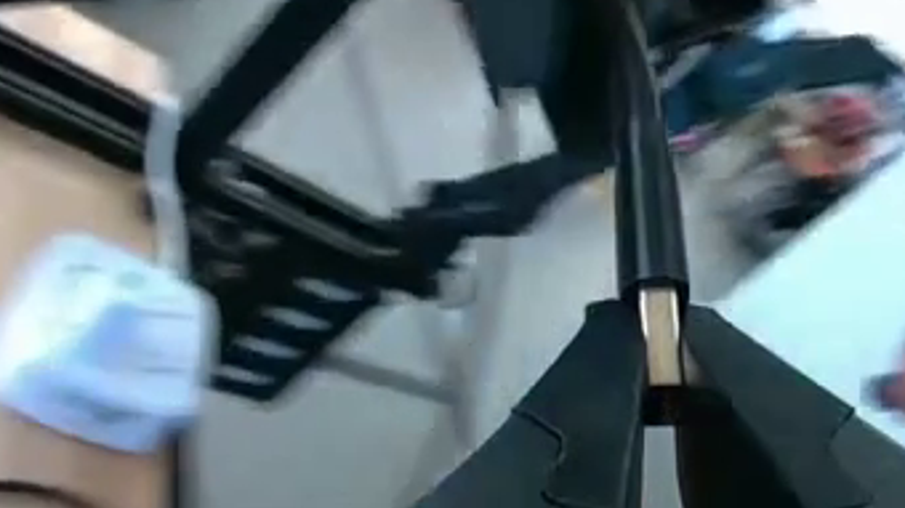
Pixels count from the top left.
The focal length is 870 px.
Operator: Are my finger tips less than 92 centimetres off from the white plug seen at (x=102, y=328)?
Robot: yes
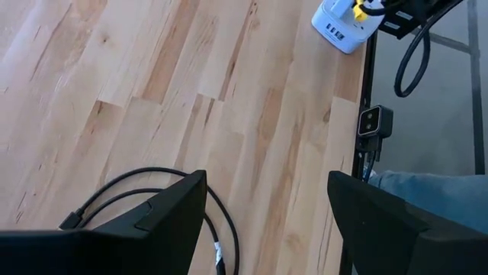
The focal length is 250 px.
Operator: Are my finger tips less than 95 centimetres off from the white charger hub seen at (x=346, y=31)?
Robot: yes
